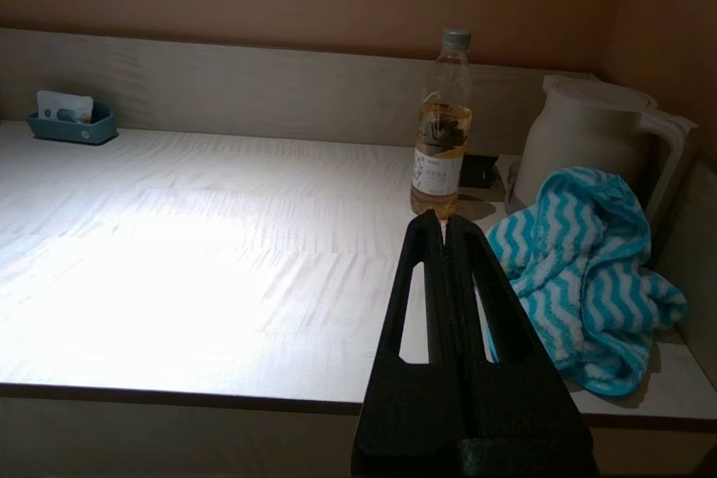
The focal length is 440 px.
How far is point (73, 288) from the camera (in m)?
0.453
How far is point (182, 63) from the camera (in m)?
0.717
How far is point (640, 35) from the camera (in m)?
0.602
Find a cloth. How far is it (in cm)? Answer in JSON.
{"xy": [572, 243], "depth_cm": 41.0}
